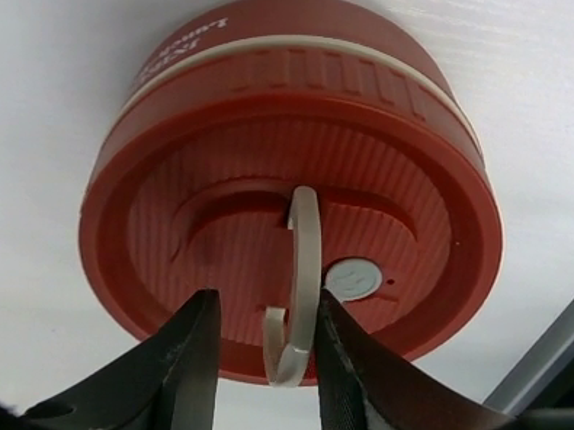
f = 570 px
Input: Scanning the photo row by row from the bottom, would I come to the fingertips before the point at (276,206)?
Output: yes
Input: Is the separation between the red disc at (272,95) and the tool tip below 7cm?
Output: yes
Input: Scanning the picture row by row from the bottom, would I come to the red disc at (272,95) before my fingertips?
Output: no
